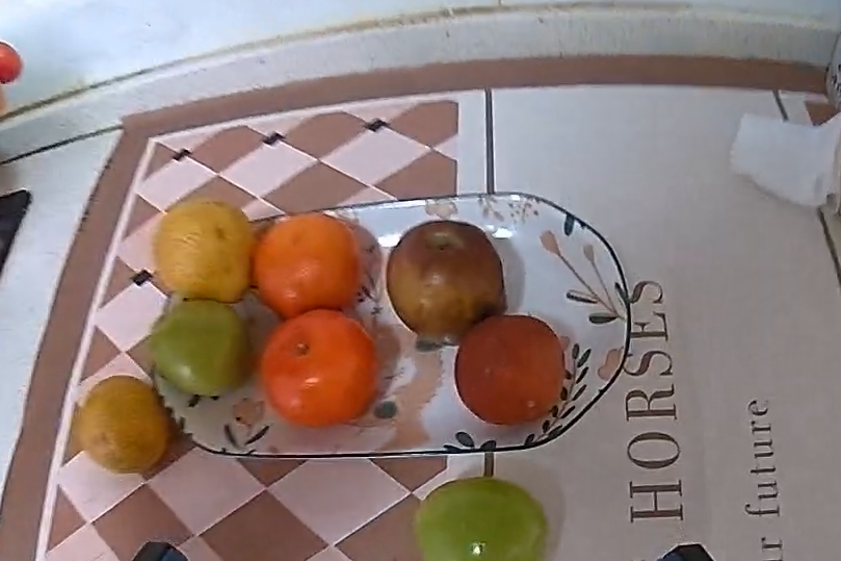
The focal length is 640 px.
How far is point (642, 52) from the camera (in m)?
0.44
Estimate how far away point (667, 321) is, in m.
0.35
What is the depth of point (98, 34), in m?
0.44
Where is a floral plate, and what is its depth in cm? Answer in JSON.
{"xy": [567, 281], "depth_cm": 36.1}
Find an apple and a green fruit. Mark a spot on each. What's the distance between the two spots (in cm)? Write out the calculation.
Apple: pixel (445, 281), depth ≈ 31.9 cm
Green fruit: pixel (479, 530), depth ≈ 28.0 cm
Offset in the image plane ≈ 11.6 cm
Depth offset = 31.9 − 28.0 = 3.9 cm
Distance = √(offset in the image plane² + depth offset²) = √(11.6² + 3.9²) = 12.2 cm
